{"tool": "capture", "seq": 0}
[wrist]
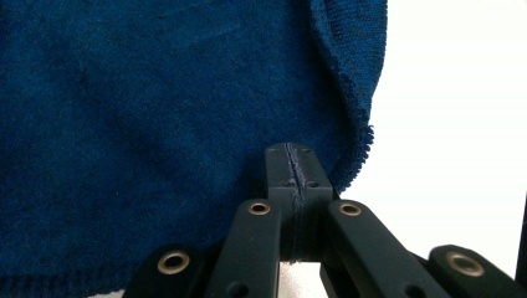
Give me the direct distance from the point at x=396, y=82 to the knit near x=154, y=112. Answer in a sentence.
I get 11.7 centimetres.
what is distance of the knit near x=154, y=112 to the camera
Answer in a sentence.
I'd say 9.9 centimetres.
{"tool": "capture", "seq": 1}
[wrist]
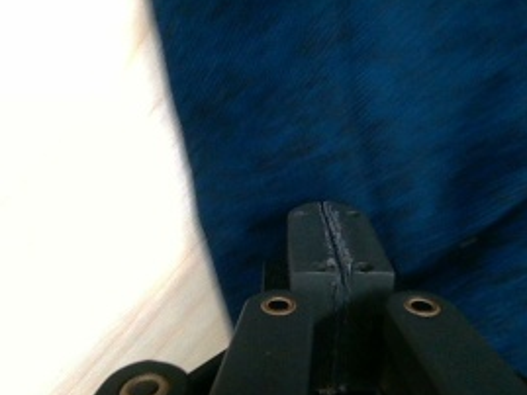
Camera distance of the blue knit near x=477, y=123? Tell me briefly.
Estimated at 12.5 centimetres.
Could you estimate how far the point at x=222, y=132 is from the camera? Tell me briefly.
11.2 centimetres.
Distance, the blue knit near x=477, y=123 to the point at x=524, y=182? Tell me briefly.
~2.2 centimetres
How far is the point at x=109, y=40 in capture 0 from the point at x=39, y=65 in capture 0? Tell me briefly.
Just about 2.5 centimetres.
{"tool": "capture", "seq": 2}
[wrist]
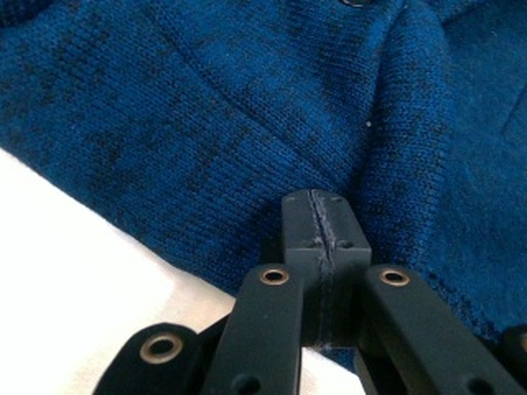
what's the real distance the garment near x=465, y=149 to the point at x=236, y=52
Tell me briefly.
Somewhere around 9.3 centimetres.
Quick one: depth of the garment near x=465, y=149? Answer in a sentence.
The garment near x=465, y=149 sits about 13.3 centimetres away.
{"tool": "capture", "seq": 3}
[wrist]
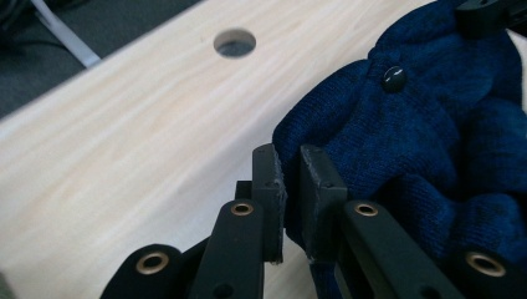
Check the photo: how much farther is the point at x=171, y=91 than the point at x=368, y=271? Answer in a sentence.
The point at x=171, y=91 sits 22.7 centimetres further back.
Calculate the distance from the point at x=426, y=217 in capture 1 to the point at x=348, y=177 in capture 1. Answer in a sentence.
My estimate is 2.6 centimetres.
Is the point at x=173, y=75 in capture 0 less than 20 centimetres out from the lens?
yes
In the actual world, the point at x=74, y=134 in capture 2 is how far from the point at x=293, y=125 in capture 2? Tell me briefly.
Straight line: 6.9 centimetres.
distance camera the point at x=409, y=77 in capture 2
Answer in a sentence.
The point at x=409, y=77 in capture 2 sits about 11.1 centimetres away.
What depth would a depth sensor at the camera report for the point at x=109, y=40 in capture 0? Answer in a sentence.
Its depth is about 10.0 centimetres.
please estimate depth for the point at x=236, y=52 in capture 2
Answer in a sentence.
It's about 12.6 centimetres away.
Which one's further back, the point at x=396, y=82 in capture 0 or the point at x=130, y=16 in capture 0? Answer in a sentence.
The point at x=396, y=82 in capture 0, it's more distant.
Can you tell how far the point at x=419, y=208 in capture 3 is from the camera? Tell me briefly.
Approximately 8.9 centimetres.
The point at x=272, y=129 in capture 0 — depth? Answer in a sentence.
I'd estimate 11.2 centimetres.
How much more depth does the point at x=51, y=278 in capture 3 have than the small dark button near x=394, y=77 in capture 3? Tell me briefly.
9.6 centimetres behind.
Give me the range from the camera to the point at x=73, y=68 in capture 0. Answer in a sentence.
Its depth is about 9.7 centimetres.
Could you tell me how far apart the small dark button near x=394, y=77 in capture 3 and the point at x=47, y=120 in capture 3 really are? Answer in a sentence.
My estimate is 31.0 centimetres.
